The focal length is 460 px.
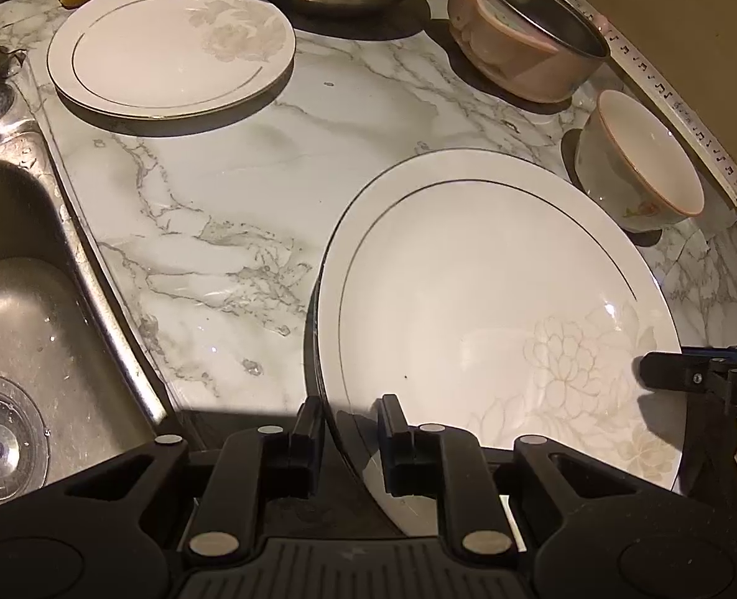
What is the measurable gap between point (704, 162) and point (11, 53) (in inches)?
22.03

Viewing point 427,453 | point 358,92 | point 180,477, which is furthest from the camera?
point 358,92

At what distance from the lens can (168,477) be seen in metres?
0.077

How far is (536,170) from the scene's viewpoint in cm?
22.3

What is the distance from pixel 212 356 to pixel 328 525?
0.083 metres

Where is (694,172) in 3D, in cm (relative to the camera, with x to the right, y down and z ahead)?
(26.2, -10.0, 29.5)

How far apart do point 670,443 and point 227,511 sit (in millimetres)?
220

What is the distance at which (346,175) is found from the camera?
24.6cm

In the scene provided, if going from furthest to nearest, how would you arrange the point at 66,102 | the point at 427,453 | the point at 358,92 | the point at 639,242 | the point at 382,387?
the point at 639,242
the point at 358,92
the point at 66,102
the point at 382,387
the point at 427,453

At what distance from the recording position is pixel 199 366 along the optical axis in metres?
0.180

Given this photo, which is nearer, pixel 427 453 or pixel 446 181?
pixel 427 453

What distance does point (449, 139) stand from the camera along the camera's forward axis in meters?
0.287

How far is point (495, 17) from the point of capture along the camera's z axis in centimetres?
26.2

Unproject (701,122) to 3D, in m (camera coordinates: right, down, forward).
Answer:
(0.310, -0.162, 0.327)

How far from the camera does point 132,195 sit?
200 mm

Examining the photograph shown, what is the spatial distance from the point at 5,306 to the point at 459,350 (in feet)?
1.090

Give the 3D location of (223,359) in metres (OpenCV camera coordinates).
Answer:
(-0.060, 0.025, 0.184)

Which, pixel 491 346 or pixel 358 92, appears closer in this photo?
pixel 491 346

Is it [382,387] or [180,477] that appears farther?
[382,387]

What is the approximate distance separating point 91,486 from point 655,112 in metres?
0.469

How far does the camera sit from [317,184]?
0.237 m

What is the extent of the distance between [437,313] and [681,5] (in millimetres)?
373

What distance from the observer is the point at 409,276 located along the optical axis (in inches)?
7.84
